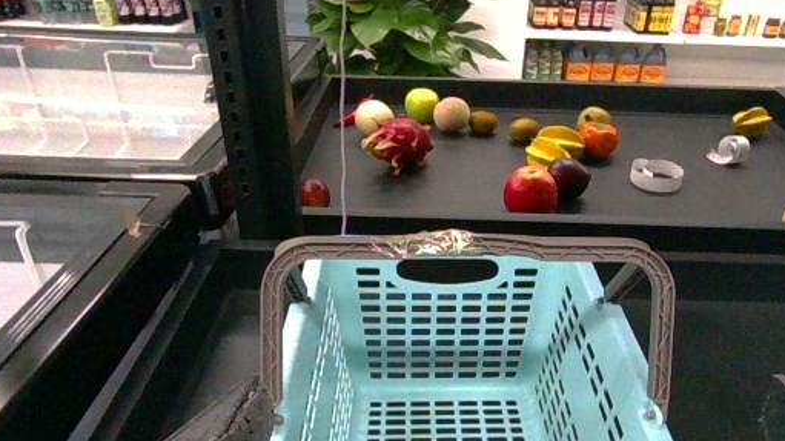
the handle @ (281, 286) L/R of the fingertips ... left
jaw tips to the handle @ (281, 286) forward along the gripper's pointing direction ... 292 mm
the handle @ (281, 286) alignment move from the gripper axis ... left: 128 mm; down: 153 mm
